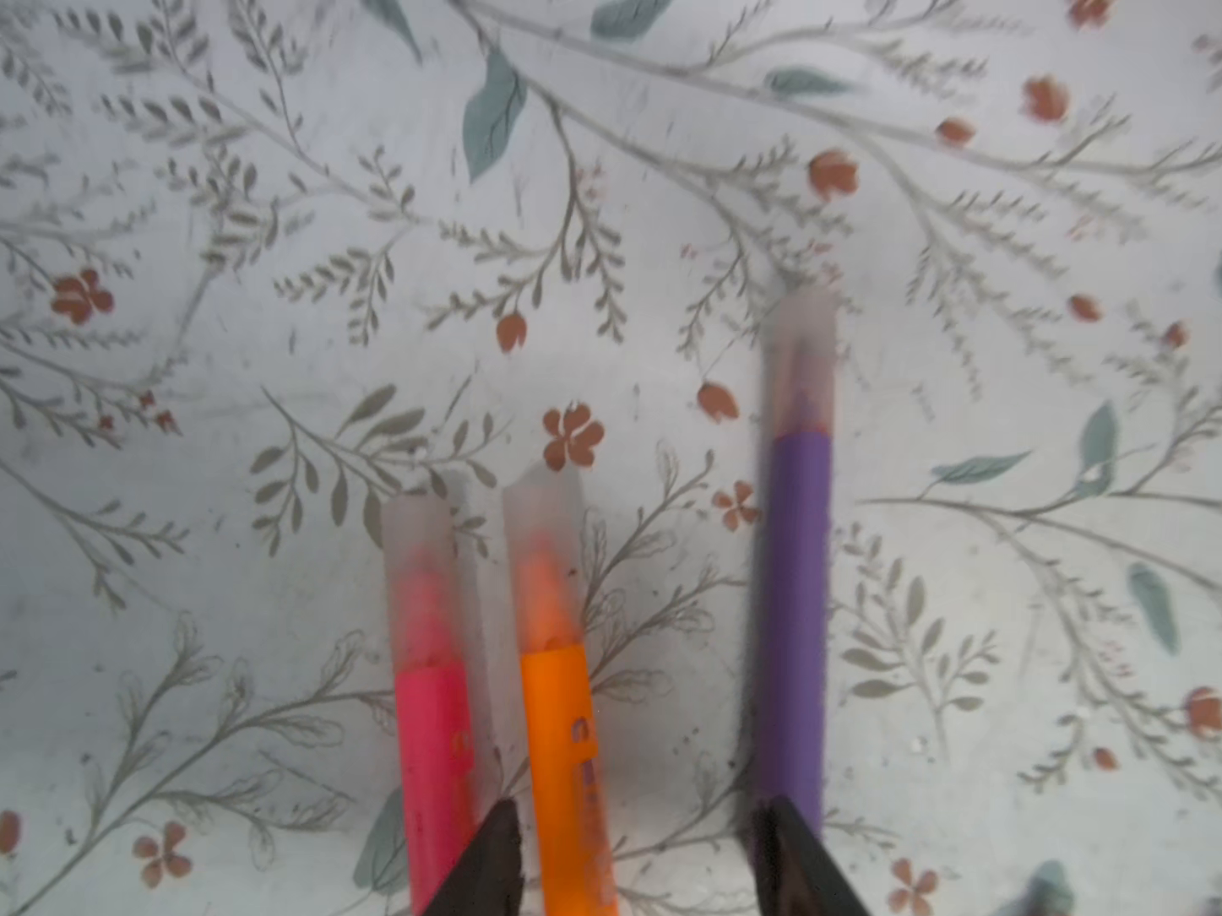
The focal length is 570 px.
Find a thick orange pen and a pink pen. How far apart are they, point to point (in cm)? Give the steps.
Thick orange pen: pixel (540, 501), depth ≈ 14.1 cm
Pink pen: pixel (427, 659), depth ≈ 12.2 cm
Difference in the image plane ≈ 3.8 cm
Depth difference = 14.1 - 12.2 = 1.9 cm
Total distance = √(difference in the image plane² + depth difference²) = √(3.8² + 1.9²) = 4.2 cm
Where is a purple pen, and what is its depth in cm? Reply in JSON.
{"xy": [804, 314], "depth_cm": 14.9}
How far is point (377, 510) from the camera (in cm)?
13.8
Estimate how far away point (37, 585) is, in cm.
13.0
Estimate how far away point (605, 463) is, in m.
0.144
